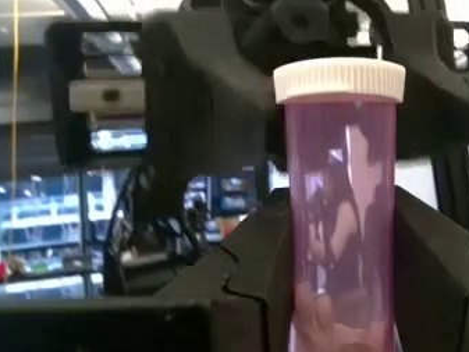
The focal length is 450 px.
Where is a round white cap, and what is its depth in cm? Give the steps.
Position in the image: (337, 75)
Edge pixels: (274, 80), (404, 78)
Size in pixels = √((404 − 274)² + (80 − 78)²) = 130 px
Physical size ≈ 2.6 cm
Distance = focal length × physical size ÷ size in pixels = 450 × 2.6 ÷ 130 = 9.0 cm
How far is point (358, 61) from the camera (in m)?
0.087
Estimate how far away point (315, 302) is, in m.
0.089
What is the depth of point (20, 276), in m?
3.888
